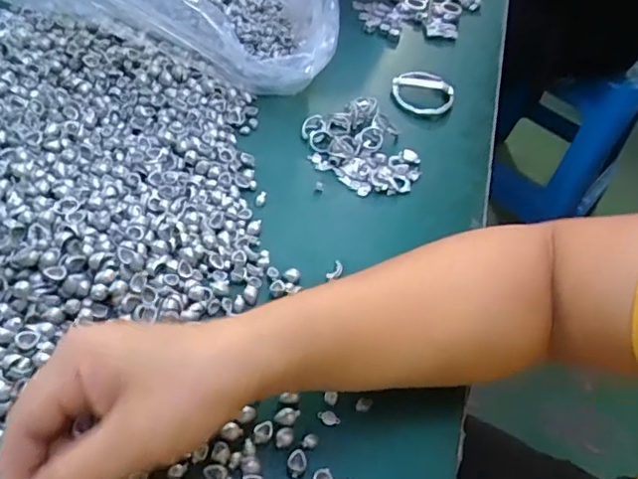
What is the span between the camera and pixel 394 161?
48.0cm

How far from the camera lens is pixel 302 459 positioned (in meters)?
0.310

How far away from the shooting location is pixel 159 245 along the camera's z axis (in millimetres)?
378

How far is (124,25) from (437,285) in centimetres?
36.3

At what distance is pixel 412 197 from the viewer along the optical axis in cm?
46.3

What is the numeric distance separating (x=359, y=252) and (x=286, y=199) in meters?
0.072

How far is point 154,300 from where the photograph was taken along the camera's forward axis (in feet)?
1.167

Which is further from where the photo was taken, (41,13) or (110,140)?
(41,13)

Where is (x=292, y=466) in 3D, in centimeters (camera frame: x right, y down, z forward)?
(-1.4, 12.1, 30.8)

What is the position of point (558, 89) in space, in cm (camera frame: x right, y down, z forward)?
(44.4, -27.7, 107.2)

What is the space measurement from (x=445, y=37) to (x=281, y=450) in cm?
47.0

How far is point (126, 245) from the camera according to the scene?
0.369 metres

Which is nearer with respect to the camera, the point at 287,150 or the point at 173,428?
the point at 173,428

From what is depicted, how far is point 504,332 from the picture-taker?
12.32 inches

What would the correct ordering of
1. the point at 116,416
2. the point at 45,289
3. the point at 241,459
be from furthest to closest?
the point at 45,289 → the point at 241,459 → the point at 116,416

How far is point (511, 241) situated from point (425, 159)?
182mm

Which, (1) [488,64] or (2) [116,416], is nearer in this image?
(2) [116,416]

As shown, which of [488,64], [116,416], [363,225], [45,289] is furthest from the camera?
[488,64]

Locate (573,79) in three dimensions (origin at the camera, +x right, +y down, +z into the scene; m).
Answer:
(0.459, -0.287, 1.043)

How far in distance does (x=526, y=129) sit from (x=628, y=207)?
1.205ft

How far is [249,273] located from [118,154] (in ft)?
0.475

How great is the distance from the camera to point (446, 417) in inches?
13.64

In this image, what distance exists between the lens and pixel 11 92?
423 millimetres
